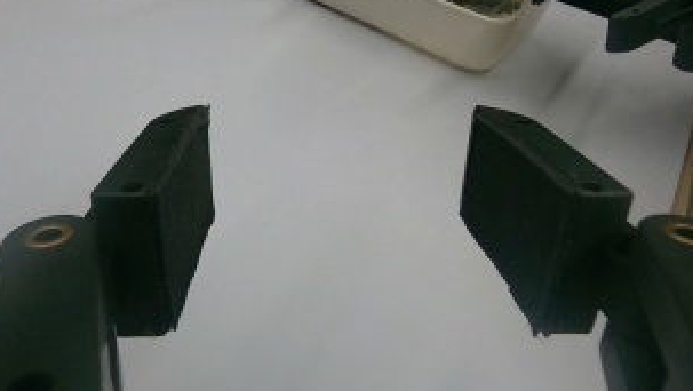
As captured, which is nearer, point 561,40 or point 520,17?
point 520,17

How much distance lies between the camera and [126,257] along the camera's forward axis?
0.077m

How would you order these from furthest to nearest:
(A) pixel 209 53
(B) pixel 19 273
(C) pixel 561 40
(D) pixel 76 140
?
(C) pixel 561 40, (A) pixel 209 53, (D) pixel 76 140, (B) pixel 19 273

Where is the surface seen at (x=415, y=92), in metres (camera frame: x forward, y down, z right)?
(0.376, -0.078, 0.051)

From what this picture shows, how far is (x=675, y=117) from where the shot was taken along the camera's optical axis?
1.353 feet

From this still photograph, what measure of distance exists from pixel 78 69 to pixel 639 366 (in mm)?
359

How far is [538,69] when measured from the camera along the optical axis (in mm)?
430

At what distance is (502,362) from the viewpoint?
0.233 meters

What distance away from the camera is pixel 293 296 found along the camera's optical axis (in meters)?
0.235

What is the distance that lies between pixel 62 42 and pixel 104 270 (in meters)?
0.352

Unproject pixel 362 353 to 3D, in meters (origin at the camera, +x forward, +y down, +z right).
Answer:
(0.222, 0.069, 0.006)

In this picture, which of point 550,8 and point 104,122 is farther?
point 550,8

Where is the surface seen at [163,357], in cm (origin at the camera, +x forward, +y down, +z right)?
(20.2, 6.7, -7.5)

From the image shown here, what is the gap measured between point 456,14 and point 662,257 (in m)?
0.338

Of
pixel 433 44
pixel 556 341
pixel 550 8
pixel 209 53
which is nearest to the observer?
pixel 556 341

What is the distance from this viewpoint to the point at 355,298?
9.46 inches

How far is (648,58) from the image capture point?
48.4 centimetres

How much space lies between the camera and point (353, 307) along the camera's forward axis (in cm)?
23.7

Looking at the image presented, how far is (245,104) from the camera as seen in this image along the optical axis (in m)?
0.331

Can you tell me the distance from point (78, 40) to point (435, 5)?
27.2cm

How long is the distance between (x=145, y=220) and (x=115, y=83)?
0.291m

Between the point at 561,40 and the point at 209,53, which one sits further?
the point at 561,40

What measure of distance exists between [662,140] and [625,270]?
36.9 centimetres
